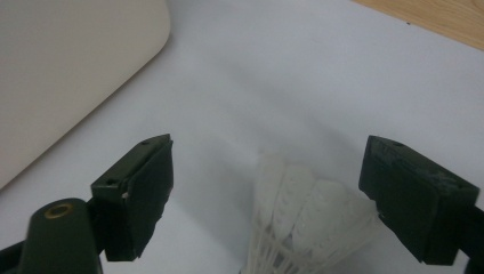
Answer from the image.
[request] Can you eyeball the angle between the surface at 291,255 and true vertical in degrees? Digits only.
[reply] 59
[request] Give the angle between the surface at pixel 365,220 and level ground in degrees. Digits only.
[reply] 6
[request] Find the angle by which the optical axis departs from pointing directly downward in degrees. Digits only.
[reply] 24
